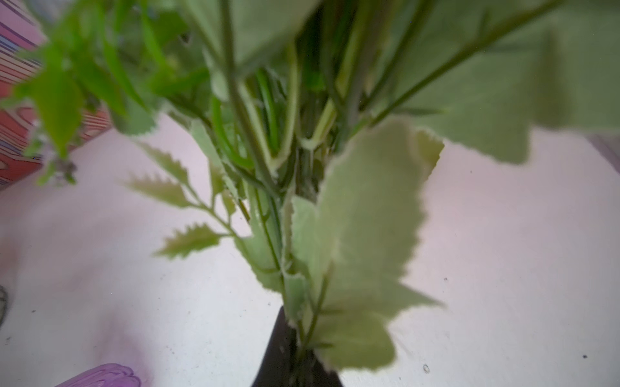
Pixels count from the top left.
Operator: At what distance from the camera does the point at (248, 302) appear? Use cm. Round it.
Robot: 25 centimeters
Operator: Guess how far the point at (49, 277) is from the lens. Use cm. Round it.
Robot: 35 centimeters
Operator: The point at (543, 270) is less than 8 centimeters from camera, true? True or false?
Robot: False
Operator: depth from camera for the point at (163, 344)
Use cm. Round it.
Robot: 26 centimeters
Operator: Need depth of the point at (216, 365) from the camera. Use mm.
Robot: 236 millimeters
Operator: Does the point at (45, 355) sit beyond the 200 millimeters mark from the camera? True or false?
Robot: True
